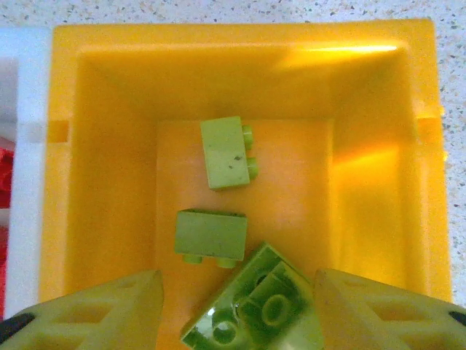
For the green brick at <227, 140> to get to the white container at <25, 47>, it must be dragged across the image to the left.
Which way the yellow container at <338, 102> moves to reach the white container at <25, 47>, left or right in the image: left.
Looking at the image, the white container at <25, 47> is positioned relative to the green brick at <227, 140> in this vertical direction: up.
